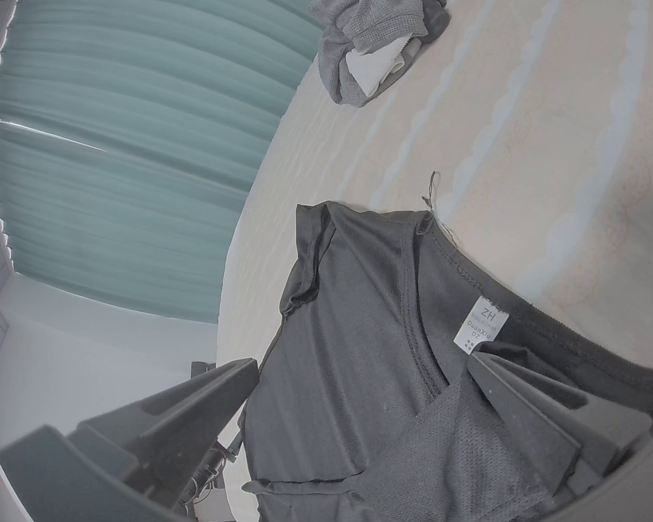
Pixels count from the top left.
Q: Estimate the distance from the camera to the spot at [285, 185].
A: 0.557 metres.
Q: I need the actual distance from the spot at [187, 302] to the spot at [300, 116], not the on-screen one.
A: 2.143 metres.
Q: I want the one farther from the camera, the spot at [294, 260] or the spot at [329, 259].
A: The spot at [294, 260].
